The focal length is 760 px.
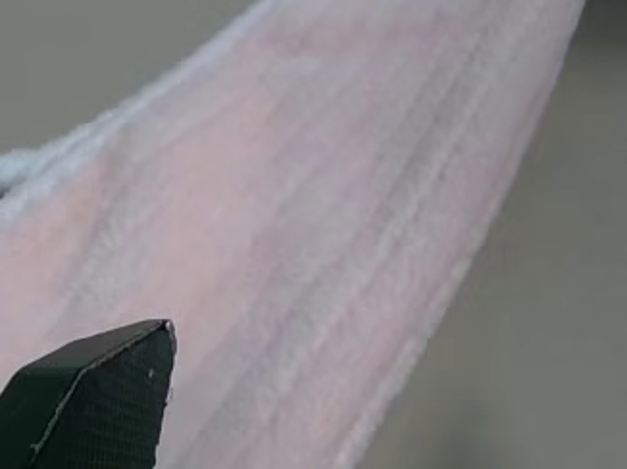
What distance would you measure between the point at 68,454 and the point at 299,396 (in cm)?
8.8

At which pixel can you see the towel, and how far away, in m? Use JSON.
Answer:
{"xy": [291, 239], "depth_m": 0.192}

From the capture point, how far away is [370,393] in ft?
0.516

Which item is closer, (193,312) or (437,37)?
(193,312)

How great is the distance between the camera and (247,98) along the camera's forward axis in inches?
9.31

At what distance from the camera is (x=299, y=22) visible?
0.265m

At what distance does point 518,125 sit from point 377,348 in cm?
9.4

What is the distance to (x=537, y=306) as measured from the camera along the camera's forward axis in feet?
0.576

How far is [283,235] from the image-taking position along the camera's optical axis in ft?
0.636

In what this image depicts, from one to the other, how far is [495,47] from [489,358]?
119 mm

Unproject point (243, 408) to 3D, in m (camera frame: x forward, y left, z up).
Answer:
(0.154, 0.014, -0.036)

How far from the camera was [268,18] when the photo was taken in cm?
26.5

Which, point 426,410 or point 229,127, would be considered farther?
point 229,127

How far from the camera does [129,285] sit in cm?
18.3

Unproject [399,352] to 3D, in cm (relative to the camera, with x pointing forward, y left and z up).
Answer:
(16.5, -1.9, -2.6)

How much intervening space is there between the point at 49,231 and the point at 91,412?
4.95 inches

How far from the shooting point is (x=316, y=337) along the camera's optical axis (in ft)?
0.549
